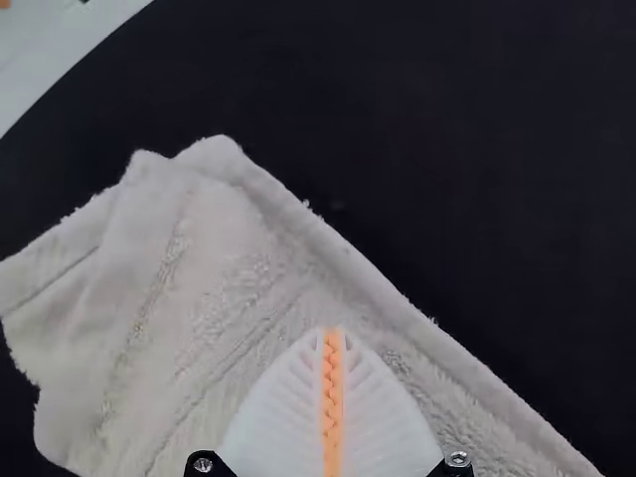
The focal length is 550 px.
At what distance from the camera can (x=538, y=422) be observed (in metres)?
0.14

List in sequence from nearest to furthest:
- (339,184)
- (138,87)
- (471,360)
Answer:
1. (471,360)
2. (339,184)
3. (138,87)

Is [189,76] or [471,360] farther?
[189,76]

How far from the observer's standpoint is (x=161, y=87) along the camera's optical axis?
0.931 ft

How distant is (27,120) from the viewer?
330 mm

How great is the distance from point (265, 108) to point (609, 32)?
0.18 m

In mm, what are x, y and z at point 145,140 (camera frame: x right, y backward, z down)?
(-92, -261, -56)

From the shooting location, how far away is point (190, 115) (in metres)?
0.26

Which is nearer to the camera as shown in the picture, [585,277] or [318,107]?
[585,277]

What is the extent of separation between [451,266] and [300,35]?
16.4cm

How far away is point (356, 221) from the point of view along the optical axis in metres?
0.20

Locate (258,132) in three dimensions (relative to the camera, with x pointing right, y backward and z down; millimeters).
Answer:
(-30, -239, -53)

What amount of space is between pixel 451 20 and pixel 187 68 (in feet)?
0.48

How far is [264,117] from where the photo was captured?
24.4cm

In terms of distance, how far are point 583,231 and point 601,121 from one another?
55 mm

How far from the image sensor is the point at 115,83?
30.6 centimetres

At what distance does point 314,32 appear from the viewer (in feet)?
0.89

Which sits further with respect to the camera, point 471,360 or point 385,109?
point 385,109

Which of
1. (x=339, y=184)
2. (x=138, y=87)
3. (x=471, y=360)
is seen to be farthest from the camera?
(x=138, y=87)

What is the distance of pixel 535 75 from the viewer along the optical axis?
211 millimetres

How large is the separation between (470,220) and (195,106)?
0.15 metres

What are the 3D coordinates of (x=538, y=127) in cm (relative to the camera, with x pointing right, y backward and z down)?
(8.3, -19.5, -4.8)

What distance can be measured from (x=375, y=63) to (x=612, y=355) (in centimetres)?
17.1
